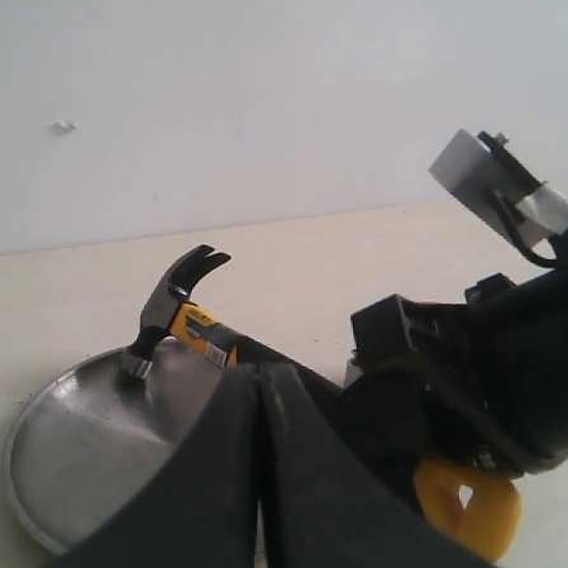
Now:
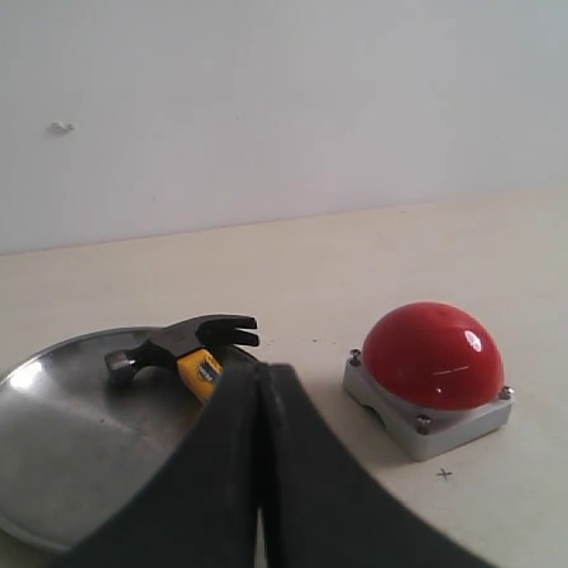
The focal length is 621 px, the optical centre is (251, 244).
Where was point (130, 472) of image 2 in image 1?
[137, 471]
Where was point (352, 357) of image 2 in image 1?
[353, 356]
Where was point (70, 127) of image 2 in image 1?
[72, 126]
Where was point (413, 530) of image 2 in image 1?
on the gripper
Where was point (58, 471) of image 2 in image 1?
[65, 470]
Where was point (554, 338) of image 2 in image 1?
hidden
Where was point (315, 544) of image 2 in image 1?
on the gripper
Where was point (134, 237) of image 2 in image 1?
[136, 237]
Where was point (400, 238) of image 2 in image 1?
[401, 237]
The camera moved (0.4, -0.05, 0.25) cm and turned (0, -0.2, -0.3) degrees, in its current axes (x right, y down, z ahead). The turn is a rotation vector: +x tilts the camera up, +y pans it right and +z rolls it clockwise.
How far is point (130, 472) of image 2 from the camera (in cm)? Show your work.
Same point in image 1: (137, 471)
Lens distortion: small
Without the rotation = (137, 471) rotated by (0, 0.2, 0.3) degrees = (138, 470)
Shift in x = 138 − 130 = 8 px, too small to triangulate
Depth by eye ≈ 36.8 cm
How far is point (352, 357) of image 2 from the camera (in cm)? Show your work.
Same point in image 1: (353, 356)
Lens distortion: small
Without the rotation = (353, 356) rotated by (0, 0.2, 0.3) degrees = (355, 357)
Shift in x = 355 − 352 = 3 px, too small to triangulate
Depth by eye ≈ 44.1 cm
